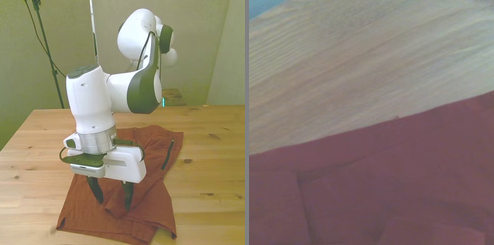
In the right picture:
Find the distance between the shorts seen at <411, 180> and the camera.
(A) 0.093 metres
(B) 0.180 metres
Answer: (B)
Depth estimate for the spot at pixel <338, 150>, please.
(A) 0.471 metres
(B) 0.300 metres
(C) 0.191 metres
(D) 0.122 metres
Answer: (C)
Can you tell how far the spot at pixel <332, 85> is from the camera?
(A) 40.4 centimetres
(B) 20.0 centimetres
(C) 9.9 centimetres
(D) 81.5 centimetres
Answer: (B)
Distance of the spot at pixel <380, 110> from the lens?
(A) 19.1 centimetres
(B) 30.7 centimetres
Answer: (A)
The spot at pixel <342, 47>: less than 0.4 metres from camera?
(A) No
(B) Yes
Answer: (B)
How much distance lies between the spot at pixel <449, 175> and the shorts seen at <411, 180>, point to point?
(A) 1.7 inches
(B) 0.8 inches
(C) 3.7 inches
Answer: (B)
